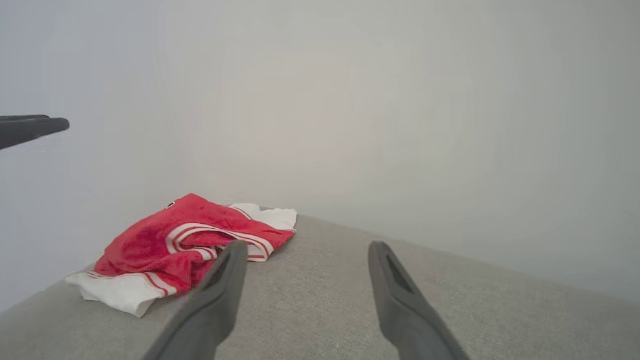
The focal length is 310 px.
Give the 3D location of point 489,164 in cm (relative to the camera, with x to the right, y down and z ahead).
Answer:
(23.5, -2.1, 43.7)

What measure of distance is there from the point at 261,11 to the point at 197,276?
0.418 meters

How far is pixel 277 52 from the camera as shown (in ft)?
1.675

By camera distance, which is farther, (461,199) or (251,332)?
(461,199)

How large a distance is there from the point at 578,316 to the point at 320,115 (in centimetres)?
40.7

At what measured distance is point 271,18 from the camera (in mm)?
494

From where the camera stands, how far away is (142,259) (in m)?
0.337

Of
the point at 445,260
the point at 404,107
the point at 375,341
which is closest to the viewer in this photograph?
the point at 375,341

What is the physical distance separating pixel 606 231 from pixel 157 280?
54.2 cm

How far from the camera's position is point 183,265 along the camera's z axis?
1.059ft

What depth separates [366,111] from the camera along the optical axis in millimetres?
491

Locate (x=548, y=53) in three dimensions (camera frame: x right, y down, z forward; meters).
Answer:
(0.259, -0.144, 0.360)

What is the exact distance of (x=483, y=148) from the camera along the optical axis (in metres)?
0.434

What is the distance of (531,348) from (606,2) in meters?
0.346

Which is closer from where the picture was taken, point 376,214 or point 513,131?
point 513,131

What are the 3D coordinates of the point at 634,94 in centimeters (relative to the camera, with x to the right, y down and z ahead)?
(33.2, -9.0, 33.1)

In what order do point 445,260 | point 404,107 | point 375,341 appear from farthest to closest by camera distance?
point 404,107 → point 445,260 → point 375,341

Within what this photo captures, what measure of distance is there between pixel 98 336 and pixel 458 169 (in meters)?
0.493

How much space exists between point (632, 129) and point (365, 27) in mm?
340

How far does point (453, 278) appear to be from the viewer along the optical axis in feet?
1.017

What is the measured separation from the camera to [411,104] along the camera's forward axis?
18.20 inches

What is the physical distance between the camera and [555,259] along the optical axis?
429 millimetres

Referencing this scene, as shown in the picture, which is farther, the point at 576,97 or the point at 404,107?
the point at 404,107
